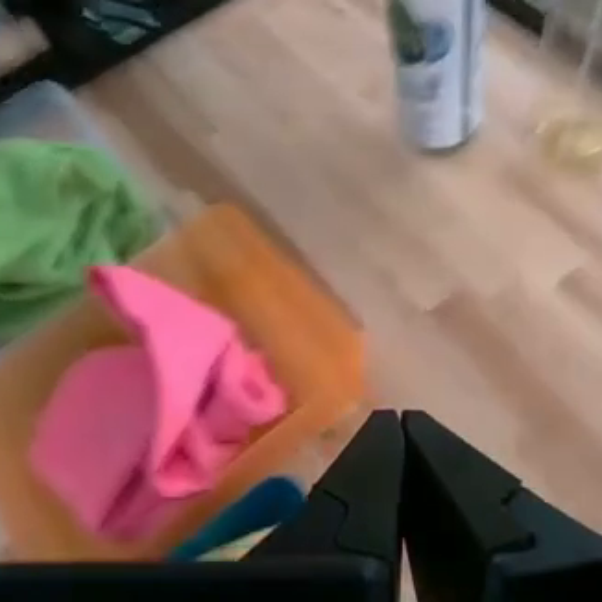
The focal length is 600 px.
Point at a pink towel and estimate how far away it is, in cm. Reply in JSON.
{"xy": [159, 403], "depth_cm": 37.5}
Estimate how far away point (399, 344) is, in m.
0.467
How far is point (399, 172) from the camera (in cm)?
54.4
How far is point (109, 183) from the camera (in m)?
0.501
